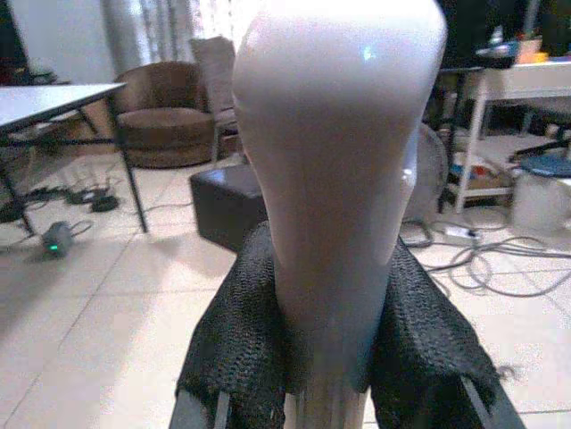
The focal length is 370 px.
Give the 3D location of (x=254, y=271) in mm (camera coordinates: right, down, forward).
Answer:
(-6, 10, 67)

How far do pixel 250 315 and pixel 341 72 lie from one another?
1.72 inches

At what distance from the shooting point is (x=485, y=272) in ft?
4.143

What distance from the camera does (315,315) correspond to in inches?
2.32

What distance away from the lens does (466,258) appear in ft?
4.379

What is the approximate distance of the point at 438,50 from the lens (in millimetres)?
69

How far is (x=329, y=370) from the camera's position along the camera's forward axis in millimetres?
67

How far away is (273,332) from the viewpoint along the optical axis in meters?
0.058

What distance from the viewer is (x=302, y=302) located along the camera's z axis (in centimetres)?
5.8

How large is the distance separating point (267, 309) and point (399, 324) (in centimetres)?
2.3

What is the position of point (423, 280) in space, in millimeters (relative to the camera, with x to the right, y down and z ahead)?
(25, 12, 68)

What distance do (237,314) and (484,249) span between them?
151.6cm

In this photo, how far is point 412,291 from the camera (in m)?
0.065

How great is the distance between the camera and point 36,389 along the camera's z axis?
0.936 metres

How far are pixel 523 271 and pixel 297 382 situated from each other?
1.442m

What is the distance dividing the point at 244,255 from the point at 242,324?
0.060ft

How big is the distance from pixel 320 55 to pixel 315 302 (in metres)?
0.041

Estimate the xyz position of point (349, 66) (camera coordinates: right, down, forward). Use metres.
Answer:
(0.010, -0.026, 0.062)
